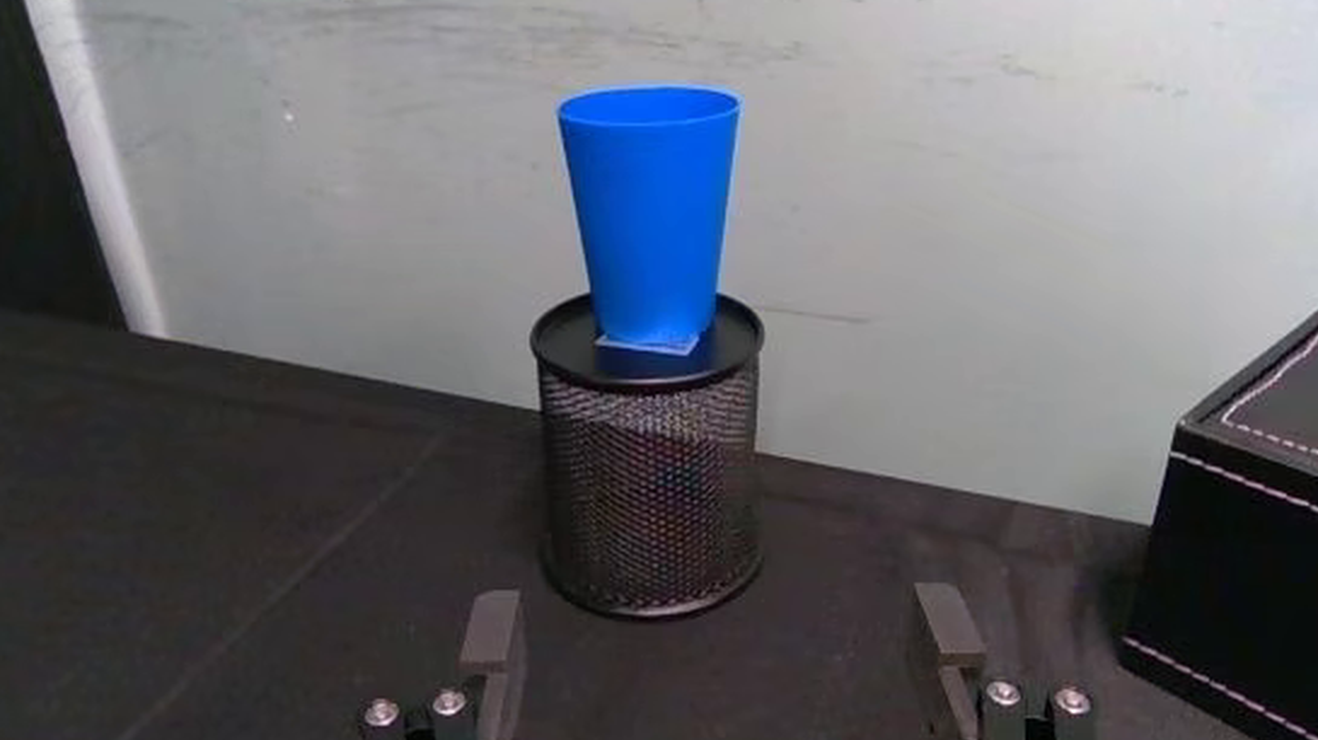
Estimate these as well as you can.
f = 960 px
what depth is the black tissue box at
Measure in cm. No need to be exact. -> 27 centimetres.
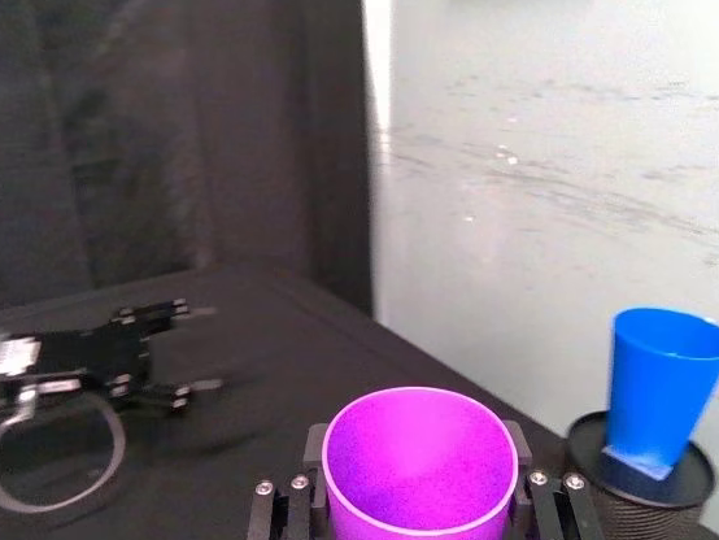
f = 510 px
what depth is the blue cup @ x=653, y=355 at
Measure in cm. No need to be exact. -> 28 centimetres.
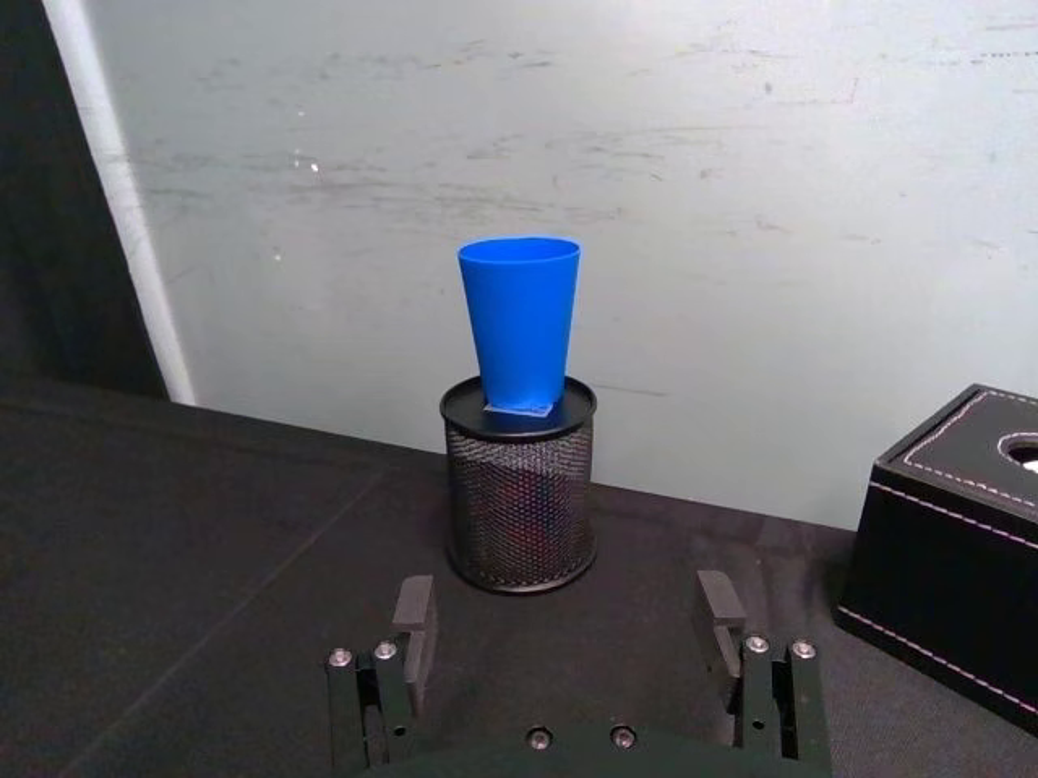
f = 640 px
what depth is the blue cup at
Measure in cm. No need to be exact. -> 30 centimetres.
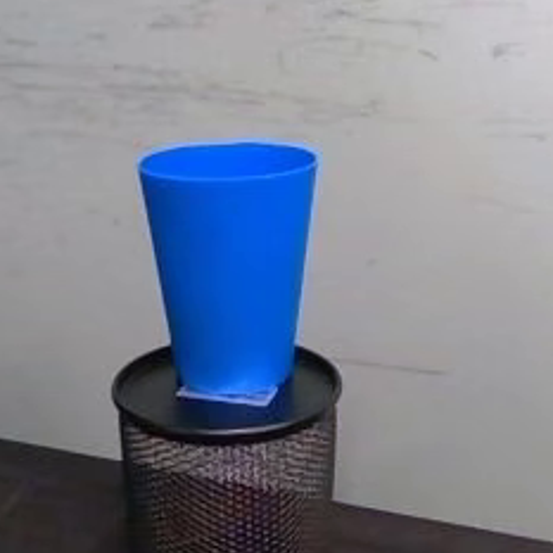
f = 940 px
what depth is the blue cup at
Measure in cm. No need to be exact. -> 30 centimetres.
